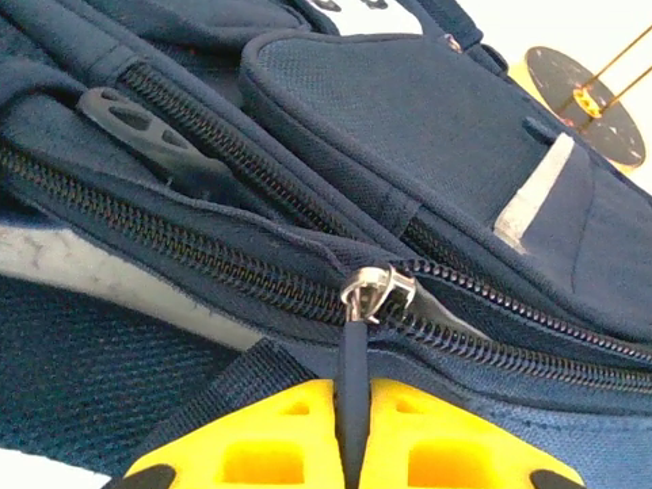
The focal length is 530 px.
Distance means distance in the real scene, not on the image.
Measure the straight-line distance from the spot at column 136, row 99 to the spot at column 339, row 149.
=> 50 mm.
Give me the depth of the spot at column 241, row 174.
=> 125 mm.
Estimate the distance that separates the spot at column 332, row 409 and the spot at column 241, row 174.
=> 64 mm.
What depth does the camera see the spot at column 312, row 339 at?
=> 106 mm.
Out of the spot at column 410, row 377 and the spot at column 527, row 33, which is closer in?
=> The spot at column 410, row 377.
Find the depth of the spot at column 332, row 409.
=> 80 mm.
